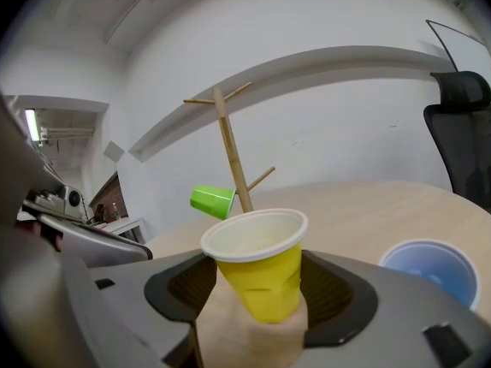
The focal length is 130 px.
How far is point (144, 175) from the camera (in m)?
1.206
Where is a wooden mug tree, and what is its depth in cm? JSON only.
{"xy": [218, 101], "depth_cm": 22.2}
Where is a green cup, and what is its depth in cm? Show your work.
Position in the image: (210, 200)
Edges: (208, 213), (215, 187)
Size in pixels = √((215 - 208)² + (213 - 187)²) = 27 px
Physical size ≈ 4.8 cm
Depth = focal length · physical size / size in pixels = 130 · 4.8 / 27 = 23.1 cm
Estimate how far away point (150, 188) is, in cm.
122.7
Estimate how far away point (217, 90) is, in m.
0.220
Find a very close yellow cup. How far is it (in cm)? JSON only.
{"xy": [254, 247], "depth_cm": 10.8}
